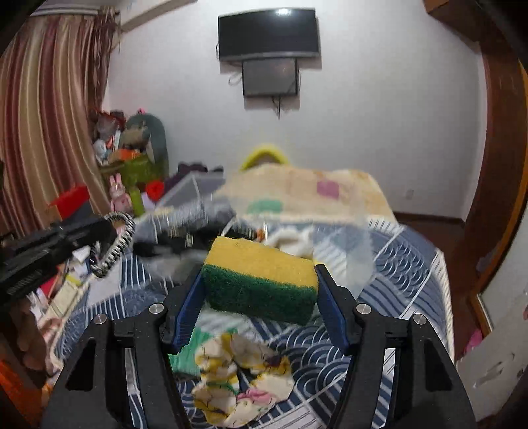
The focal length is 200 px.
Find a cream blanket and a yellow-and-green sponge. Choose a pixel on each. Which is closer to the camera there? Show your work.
Cream blanket: pixel (297, 191), depth: about 73.5 cm
Yellow-and-green sponge: pixel (260, 280), depth: about 9.7 cm
Depths: 9.7 < 73.5
Answer: yellow-and-green sponge
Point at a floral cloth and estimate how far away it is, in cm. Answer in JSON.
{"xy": [238, 382], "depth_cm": 12.7}
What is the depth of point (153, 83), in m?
1.359
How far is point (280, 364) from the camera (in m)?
0.141
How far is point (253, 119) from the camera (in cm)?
144.0
